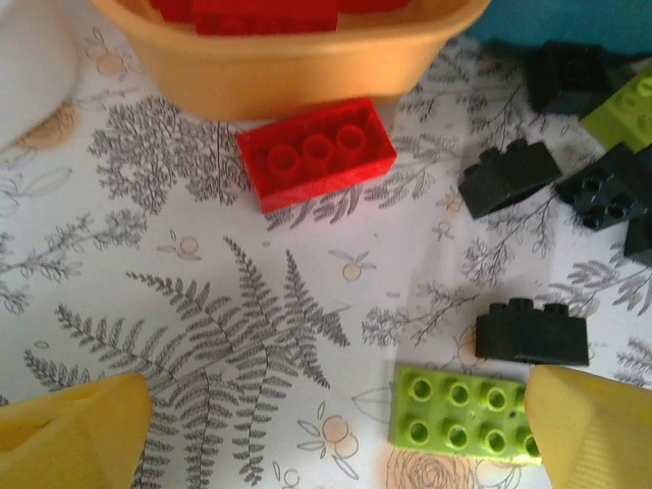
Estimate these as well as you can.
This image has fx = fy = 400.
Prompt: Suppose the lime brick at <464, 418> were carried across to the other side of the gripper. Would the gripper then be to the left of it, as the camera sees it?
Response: no

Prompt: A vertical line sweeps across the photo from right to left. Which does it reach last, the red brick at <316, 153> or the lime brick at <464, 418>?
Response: the red brick

